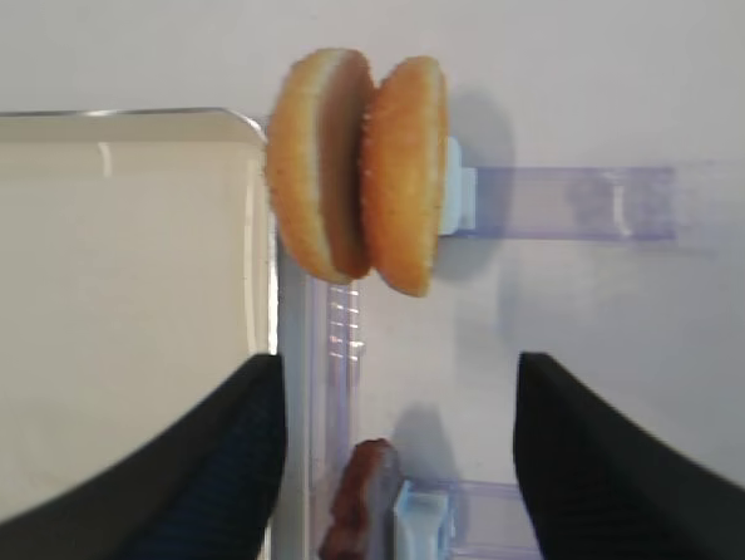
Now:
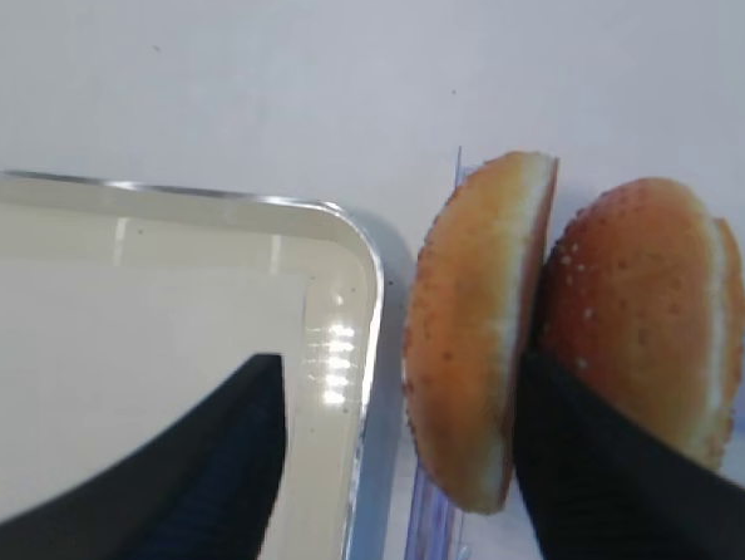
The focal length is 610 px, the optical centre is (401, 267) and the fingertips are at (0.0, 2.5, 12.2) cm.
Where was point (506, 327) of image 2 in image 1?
[309, 148]
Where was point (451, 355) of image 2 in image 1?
[283, 171]
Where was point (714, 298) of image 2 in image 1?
[427, 117]
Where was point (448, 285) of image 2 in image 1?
[279, 131]
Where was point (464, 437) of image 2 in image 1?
[299, 220]
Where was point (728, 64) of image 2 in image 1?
out of view
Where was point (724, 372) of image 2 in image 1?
[436, 159]
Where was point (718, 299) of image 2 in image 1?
[430, 118]
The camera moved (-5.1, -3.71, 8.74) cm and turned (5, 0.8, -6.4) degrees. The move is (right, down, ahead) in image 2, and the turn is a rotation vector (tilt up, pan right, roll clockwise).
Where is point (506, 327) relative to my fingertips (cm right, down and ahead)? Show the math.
In image 1: (309, 148)
Lens distortion: small
Without the rotation = (309, 148) rotated by (-5, -0.8, 6.4) degrees = (312, 192)
Parallax in x = 312 - 506 = -194 px
Pixels from centre = 312 - 401 = -89 px
Depth = (focal length × move right - pixels from centre × move ahead) / parallax = (610 × (-5.1) - (-89) × 8.74) / (-194) = (-3111 - (-777.86)) / (-194) = -2333.14 / (-194) = 12.0 cm
Right of the camera = (x - centre x) × depth / focal length = (506 - 401) × 12.0 / 610 = 2.1 cm
Down from the camera = (y - centre y) × depth / focal length = (327 - 267) × 12.0 / 610 = 1.2 cm
From the fingertips = (right, down, depth) - fingertips = (2.1, 1.2, 12.0) - (0.0, 2.5, 12.2) = (2.1, -1.3, -0.2) cm
Would closing now pinch that exact spot? maybe
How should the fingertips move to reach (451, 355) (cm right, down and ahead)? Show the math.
In image 1: (283, 171)
Lens distortion: small
Without the rotation = (283, 171) rotated by (-5, -0.8, 6.4) degrees = (284, 212)
Parallax in x = 284 - 451 = -167 px
Pixels from centre = 284 - 401 = -117 px
Depth = (focal length × move right - pixels from centre × move ahead) / parallax = (610 × (-5.1) - (-117) × 8.74) / (-167) = (-3111 - (-1022.58)) / (-167) = -2088.42 / (-167) = 12.5 cm
Right of the camera = (x - centre x) × depth / focal length = (451 - 401) × 12.5 / 610 = 1.0 cm
Down from the camera = (y - centre y) × depth / focal length = (355 - 267) × 12.5 / 610 = 1.8 cm
From the fingertips = (right, down, depth) - fingertips = (1.0, 1.8, 12.5) - (0.0, 2.5, 12.2) = (1.0, -0.7, 0.3) cm
Would closing now pinch that exact spot? yes
